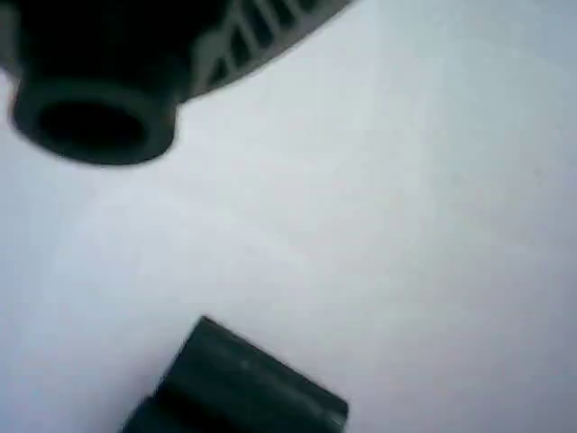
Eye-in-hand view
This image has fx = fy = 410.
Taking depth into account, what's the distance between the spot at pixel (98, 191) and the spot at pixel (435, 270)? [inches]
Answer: 7.1 inches or so.
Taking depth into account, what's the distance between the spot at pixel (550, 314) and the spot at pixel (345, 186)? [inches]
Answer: 5.3 inches or so.
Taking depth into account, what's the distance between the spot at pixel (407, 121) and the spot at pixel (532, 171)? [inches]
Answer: 2.7 inches or so.
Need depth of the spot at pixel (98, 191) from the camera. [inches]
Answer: Depth: 8.2 inches.
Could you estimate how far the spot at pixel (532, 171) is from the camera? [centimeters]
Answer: The camera is 20.7 centimeters from the spot at pixel (532, 171).
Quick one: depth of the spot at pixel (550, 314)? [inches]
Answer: 8.9 inches or so.
